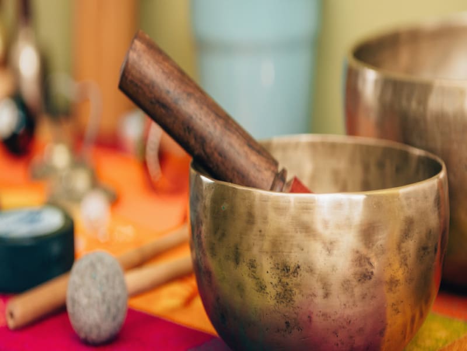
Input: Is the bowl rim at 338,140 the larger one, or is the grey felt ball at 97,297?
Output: When the bowl rim at 338,140 is compared to the grey felt ball at 97,297, the one with the greater longest dimension is the bowl rim.
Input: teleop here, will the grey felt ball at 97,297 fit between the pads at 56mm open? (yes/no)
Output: yes
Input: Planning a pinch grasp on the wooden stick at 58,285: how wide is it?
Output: Width-wise, the wooden stick at 58,285 comes in at 19mm.
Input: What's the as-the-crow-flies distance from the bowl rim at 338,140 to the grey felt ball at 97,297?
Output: As the crow flies, the bowl rim at 338,140 to the grey felt ball at 97,297 is 174mm.
